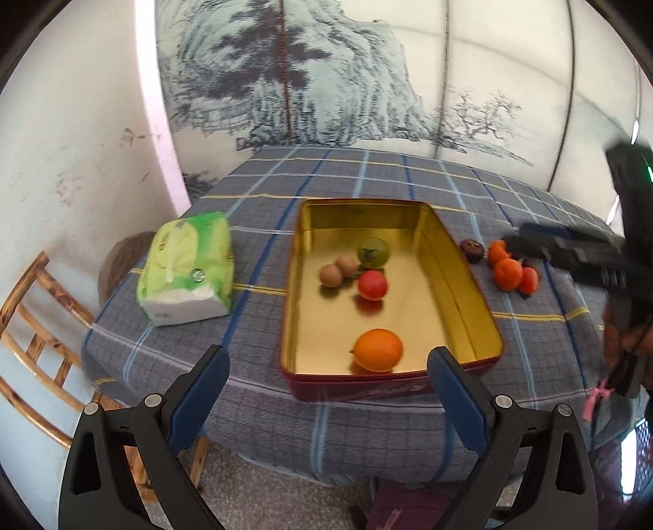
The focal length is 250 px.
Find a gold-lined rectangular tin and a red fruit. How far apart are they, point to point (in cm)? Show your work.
Gold-lined rectangular tin: at (465, 285), depth ~ 22.8 cm
Red fruit: at (372, 284), depth ~ 24.3 cm
Offset across the image ~ 9.7 cm
Depth offset = 24.3 - 22.8 = 1.5 cm
Distance = sqrt(offset across the image**2 + depth offset**2) = sqrt(9.7**2 + 1.5**2) = 9.8 cm
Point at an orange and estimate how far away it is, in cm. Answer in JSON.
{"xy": [378, 350], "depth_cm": 18.4}
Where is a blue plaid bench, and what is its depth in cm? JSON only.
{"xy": [261, 412], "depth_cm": 17.6}
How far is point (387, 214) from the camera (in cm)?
33.3
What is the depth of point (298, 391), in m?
0.168
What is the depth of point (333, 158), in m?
0.592
